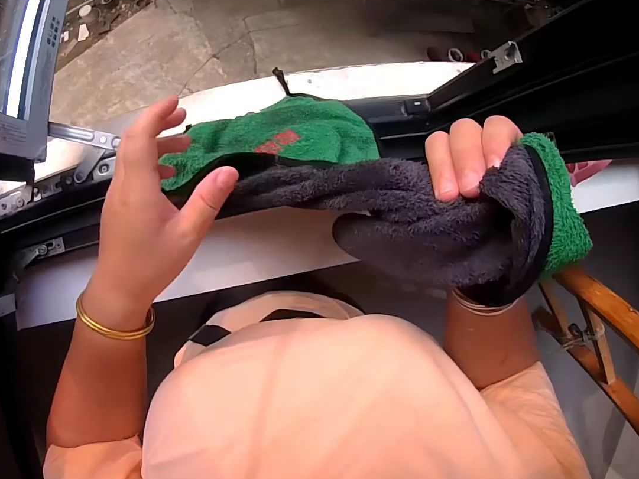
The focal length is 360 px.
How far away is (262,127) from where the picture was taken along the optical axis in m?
0.400

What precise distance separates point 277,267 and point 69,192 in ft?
0.952

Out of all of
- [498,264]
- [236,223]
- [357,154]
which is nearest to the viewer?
[498,264]

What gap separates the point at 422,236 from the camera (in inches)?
7.68

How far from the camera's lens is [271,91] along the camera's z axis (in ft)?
1.516

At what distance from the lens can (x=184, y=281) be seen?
17.65 inches

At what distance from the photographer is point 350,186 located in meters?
0.233

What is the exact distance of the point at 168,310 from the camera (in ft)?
2.017

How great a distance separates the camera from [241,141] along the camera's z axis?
0.390 m

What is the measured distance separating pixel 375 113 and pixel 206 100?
0.223 m

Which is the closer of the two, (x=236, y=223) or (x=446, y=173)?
(x=446, y=173)

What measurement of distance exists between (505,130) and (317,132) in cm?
24.7

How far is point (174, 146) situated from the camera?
10.46 inches

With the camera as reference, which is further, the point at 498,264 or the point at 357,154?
the point at 357,154

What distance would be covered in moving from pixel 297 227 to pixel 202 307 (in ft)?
0.865

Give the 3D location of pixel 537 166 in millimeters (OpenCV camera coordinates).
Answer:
(110, -38, 155)

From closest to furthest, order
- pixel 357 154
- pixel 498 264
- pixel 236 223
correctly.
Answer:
1. pixel 498 264
2. pixel 357 154
3. pixel 236 223

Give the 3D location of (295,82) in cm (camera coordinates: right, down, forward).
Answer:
(-2.6, -21.7, 47.0)

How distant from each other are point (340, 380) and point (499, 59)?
0.293 meters

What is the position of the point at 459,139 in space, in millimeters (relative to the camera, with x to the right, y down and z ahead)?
(81, -57, 191)

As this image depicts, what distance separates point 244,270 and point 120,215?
10.55 inches

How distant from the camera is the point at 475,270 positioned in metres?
0.186
